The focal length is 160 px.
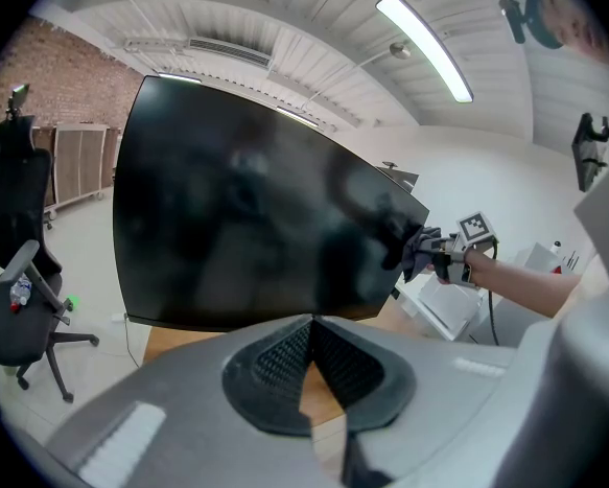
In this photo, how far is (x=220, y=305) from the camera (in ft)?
0.715

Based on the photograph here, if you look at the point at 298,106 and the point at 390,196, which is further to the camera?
the point at 298,106

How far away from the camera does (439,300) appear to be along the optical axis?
25.39 inches

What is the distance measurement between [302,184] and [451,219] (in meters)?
1.993

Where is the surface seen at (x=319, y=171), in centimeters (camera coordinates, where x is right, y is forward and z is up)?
(2.0, 20.7, 10.0)

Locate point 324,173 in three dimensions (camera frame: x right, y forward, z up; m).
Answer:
(0.028, 0.211, 0.099)

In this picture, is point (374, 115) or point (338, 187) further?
point (374, 115)

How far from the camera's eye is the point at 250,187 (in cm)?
18.0

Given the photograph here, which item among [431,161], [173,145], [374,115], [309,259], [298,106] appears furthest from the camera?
[298,106]

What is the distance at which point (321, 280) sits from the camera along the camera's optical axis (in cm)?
27.9

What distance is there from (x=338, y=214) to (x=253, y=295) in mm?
184

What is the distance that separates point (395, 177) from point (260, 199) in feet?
7.208

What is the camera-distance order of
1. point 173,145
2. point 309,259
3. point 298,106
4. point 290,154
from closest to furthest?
1. point 173,145
2. point 290,154
3. point 309,259
4. point 298,106

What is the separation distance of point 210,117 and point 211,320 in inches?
10.94

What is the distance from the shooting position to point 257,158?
0.170 metres

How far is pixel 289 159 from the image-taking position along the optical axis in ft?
0.610

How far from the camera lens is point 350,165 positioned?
0.726 feet

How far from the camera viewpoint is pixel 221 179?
0.535 ft

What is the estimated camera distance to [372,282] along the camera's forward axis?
34.5 centimetres

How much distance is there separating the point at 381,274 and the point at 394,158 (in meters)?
2.655

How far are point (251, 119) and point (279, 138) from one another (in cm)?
4.0

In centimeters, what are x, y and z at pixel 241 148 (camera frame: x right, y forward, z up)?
(-7.2, 15.8, 10.8)

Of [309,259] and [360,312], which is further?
[360,312]
